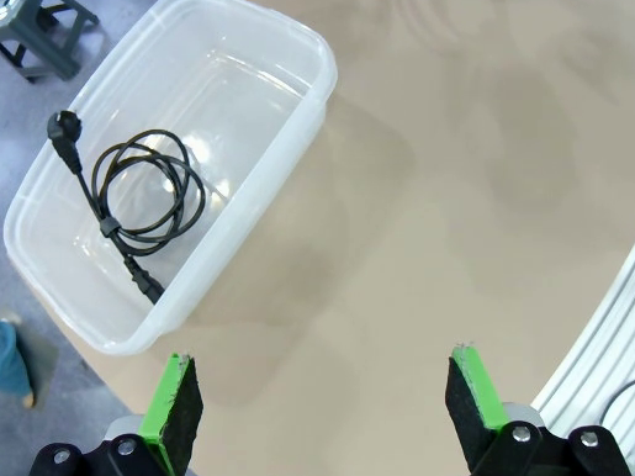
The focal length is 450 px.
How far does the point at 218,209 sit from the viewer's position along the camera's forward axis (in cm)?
46.3

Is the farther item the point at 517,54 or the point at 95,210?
the point at 517,54

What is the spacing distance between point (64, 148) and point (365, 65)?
0.33 m

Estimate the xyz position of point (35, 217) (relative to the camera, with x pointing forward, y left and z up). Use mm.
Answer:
(401, 293, 22)

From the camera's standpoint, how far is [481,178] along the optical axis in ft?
1.44

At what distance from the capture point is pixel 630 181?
0.41 meters

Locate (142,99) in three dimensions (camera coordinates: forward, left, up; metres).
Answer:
(0.453, 0.193, 0.154)

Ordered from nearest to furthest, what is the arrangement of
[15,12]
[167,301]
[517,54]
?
[167,301] < [517,54] < [15,12]

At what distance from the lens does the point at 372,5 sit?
0.49 meters

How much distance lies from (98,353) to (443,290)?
38.6cm

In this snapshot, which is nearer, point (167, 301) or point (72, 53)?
point (167, 301)

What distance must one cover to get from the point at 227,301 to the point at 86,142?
8.94 inches

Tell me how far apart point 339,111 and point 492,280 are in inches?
9.39

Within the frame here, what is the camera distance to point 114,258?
463 millimetres

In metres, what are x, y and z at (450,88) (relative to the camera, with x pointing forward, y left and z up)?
(0.459, -0.146, 0.165)

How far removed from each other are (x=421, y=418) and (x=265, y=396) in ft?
0.51

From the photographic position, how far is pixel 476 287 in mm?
421

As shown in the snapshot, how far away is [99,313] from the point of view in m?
0.39

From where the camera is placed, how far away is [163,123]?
48.1 cm

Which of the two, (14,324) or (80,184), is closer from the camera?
(80,184)

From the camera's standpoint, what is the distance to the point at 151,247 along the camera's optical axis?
0.44 metres

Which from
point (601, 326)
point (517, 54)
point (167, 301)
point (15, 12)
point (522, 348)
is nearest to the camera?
point (167, 301)

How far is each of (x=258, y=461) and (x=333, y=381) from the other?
118mm
